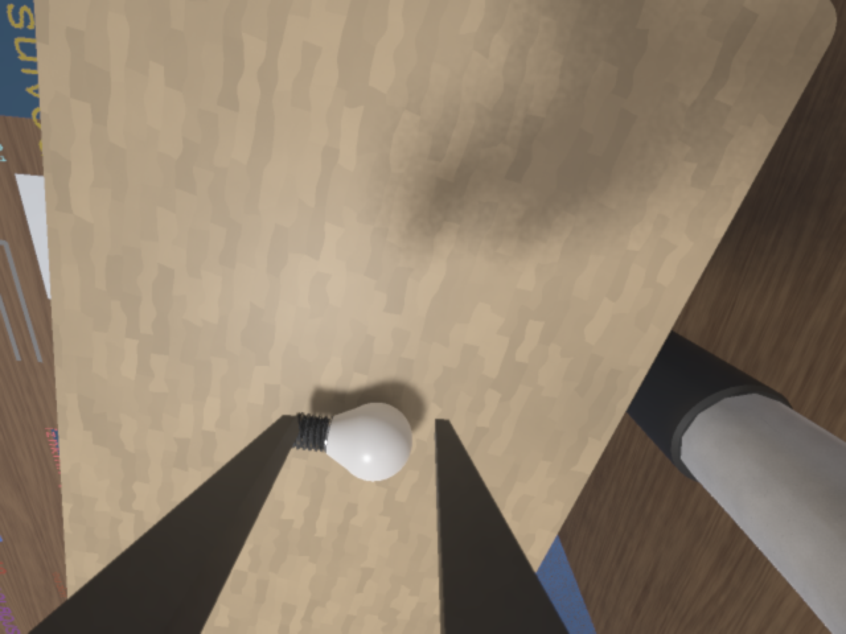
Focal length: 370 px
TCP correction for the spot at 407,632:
right by 0.4 centimetres, down by 34.6 centimetres
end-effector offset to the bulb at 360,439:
left by 2.1 centimetres, down by 7.2 centimetres, forward by 8.6 centimetres
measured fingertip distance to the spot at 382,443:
11.3 centimetres
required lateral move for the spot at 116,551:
left
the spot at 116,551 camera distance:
33.4 centimetres
